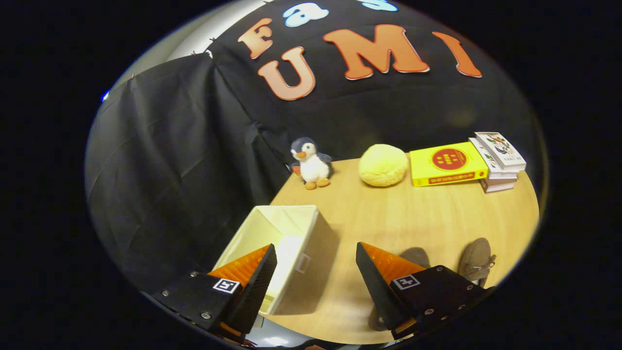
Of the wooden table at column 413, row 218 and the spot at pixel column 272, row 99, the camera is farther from the spot at pixel column 272, row 99.
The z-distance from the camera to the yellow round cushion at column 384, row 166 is 45.5 centimeters.
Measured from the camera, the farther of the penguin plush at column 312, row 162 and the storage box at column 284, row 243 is the penguin plush.
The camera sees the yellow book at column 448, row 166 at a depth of 37.1 centimeters.
